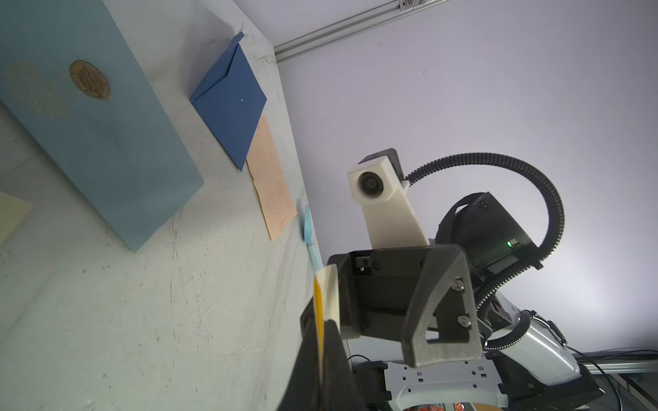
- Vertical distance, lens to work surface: 189 mm.
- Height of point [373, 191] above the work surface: 190 mm.
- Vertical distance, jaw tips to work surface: 159 mm.
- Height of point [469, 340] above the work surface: 230 mm.
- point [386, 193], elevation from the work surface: 199 mm.
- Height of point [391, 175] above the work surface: 206 mm.
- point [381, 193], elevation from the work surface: 196 mm.
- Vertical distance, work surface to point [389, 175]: 204 mm.
